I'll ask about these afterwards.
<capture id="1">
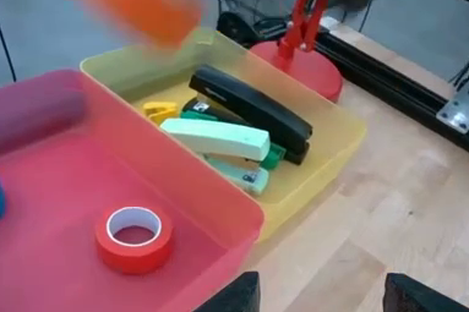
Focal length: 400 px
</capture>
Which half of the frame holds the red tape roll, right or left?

left

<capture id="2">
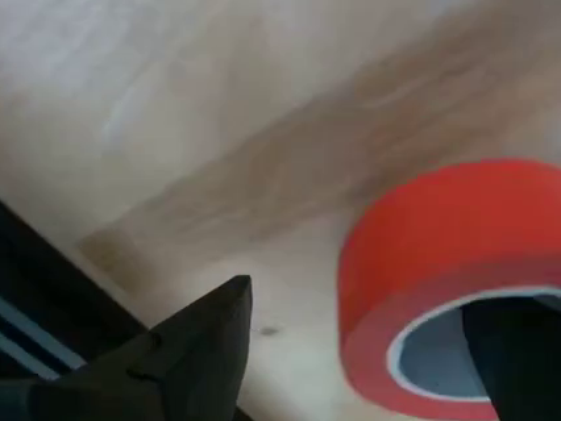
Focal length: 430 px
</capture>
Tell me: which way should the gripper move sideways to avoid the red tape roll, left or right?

left

